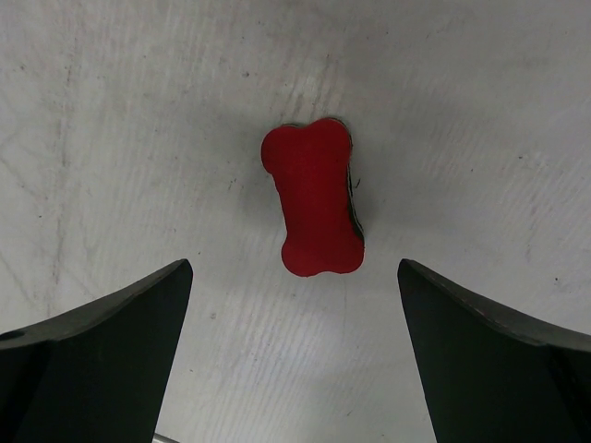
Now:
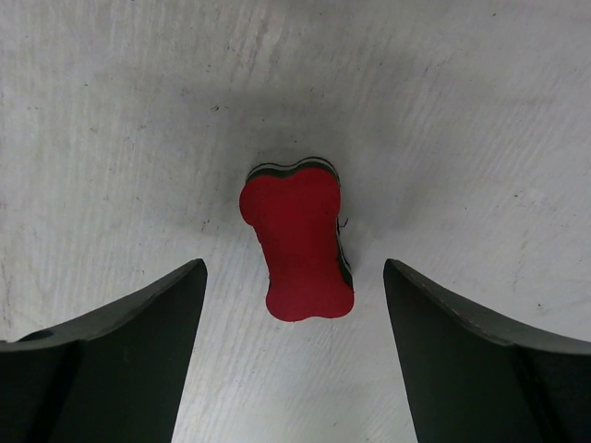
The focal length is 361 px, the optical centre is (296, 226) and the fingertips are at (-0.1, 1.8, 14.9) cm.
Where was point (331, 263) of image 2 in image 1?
[341, 214]
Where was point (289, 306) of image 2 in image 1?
[303, 260]
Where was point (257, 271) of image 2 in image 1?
[276, 232]
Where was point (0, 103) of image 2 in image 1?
[78, 74]
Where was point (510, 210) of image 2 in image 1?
[516, 173]
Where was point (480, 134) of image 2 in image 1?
[481, 96]
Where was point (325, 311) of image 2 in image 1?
[337, 266]
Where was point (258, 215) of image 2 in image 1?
[276, 163]
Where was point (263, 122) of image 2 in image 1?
[286, 86]
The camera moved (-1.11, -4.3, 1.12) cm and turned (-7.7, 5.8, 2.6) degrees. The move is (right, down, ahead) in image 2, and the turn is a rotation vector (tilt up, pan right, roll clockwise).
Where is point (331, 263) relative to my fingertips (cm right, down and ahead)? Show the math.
Match in image 1: (341, 214)
Lens distortion: small
Without the rotation = (341, 214) rotated by (7.7, -5.8, -2.6) degrees = (303, 164)
Shift in y = 164 − 263 = -99 px
Pixels from centre = 164 − 226 = -62 px
Depth = (focal length × move down − pixels from centre × move ahead) / shift = (361 × (-4.3) − (-62) × 1.12) / (-99) = (-1552.3 − (-69.44)) / (-99) = -1482.86 / (-99) = 15.0 cm
Right of the camera = (x − centre x) × depth / focal length = (331 − 296) × 15.0 / 361 = 1.5 cm
Down from the camera = (y − centre y) × depth / focal length = (263 − 226) × 15.0 / 361 = 1.5 cm
Offset = (right, down, depth) − fingertips = (1.5, 1.5, 15.0) − (-0.1, 1.8, 14.9) = (1.6, -0.3, 0.1) cm
If I closed now, would that point be between the fingertips? yes
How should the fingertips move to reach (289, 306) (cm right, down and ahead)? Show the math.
Match in image 1: (303, 260)
Lens distortion: small
Without the rotation = (303, 260) rotated by (7.7, -5.8, -2.6) degrees = (267, 212)
Shift in y = 212 − 306 = -94 px
Pixels from centre = 212 − 226 = -14 px
Depth = (focal length × move down − pixels from centre × move ahead) / shift = (361 × (-4.3) − (-14) × 1.12) / (-94) = (-1552.3 − (-15.68)) / (-94) = -1536.62 / (-94) = 16.3 cm
Right of the camera = (x − centre x) × depth / focal length = (289 − 296) × 16.3 / 361 = -0.3 cm
Down from the camera = (y − centre y) × depth / focal length = (306 − 226) × 16.3 / 361 = 3.6 cm
Offset = (right, down, depth) − fingertips = (-0.3, 3.6, 16.3) − (-0.1, 1.8, 14.9) = (-0.2, 1.8, 1.4) cm
If I closed now, would that point be between the fingertips? no
